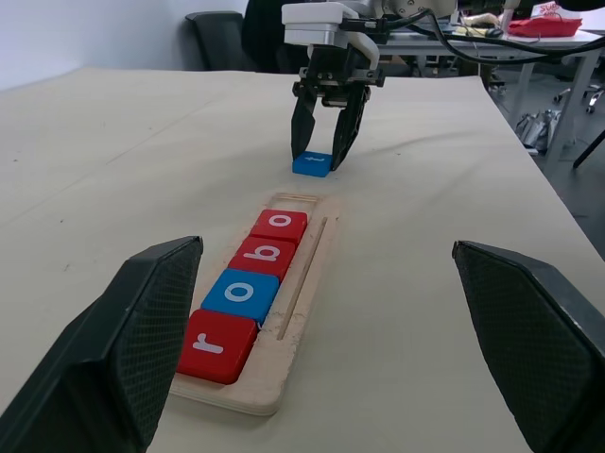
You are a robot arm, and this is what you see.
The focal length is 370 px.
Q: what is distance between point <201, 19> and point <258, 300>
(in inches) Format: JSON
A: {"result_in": 44.0}
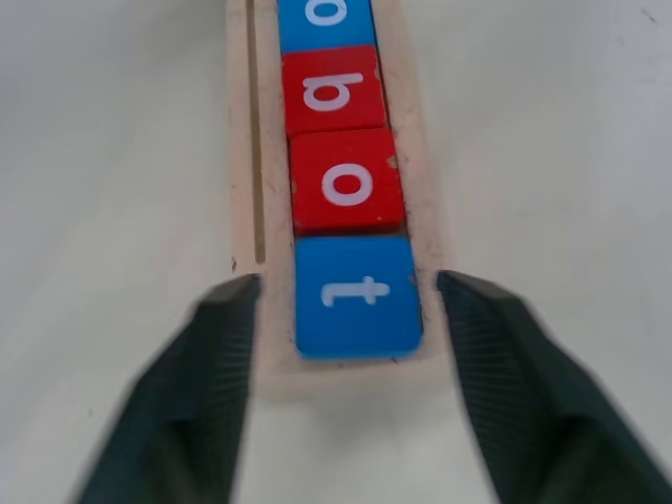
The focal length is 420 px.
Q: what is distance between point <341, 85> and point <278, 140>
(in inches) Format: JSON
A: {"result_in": 1.0}
